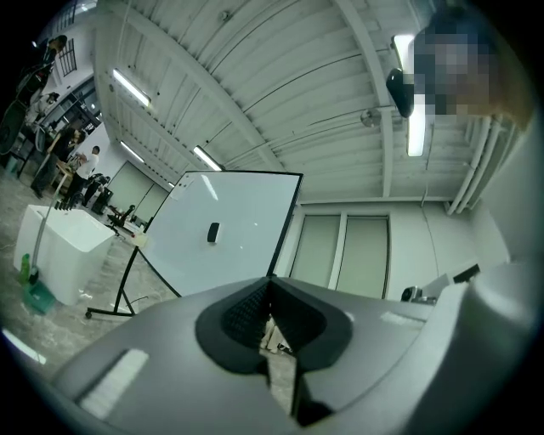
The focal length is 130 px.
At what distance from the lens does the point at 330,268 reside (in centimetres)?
188.7

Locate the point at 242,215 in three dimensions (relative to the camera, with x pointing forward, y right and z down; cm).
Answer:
(64.5, -14.6, -0.8)

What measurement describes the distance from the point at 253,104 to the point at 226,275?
6.007 feet

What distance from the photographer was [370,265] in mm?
1556

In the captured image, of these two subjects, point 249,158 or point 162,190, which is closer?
point 249,158

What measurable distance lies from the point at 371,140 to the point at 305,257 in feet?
6.628

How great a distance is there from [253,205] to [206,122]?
2.017 meters

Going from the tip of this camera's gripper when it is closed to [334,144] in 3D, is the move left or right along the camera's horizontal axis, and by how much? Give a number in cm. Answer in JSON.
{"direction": "right", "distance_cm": 78.6}

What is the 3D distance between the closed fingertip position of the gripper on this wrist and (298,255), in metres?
2.314

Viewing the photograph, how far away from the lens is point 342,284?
5.429 ft

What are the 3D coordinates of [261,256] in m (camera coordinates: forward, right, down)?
(0.517, -0.041, 0.163)

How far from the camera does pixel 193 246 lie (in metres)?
0.626

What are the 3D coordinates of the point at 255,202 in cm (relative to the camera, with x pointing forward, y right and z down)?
(66.4, -8.3, -7.5)

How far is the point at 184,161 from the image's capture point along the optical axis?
269.4 centimetres

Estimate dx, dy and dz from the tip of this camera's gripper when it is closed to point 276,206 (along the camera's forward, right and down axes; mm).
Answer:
(510, 18, -107)

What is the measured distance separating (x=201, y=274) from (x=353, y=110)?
187.1 cm

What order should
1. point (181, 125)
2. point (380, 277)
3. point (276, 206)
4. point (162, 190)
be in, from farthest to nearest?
1. point (162, 190)
2. point (181, 125)
3. point (380, 277)
4. point (276, 206)

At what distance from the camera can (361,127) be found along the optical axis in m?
1.073

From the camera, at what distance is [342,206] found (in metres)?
2.072

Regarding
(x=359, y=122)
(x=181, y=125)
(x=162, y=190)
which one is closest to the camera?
(x=359, y=122)

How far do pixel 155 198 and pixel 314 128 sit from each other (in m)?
5.793

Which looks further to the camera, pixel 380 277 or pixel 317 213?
pixel 317 213

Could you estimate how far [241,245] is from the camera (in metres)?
0.564

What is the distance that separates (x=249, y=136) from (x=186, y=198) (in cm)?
124.1

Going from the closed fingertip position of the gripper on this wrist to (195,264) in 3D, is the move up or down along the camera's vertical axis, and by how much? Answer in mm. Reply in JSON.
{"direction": "down", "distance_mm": 187}

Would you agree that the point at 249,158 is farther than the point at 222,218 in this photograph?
Yes

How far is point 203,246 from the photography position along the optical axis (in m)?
0.611
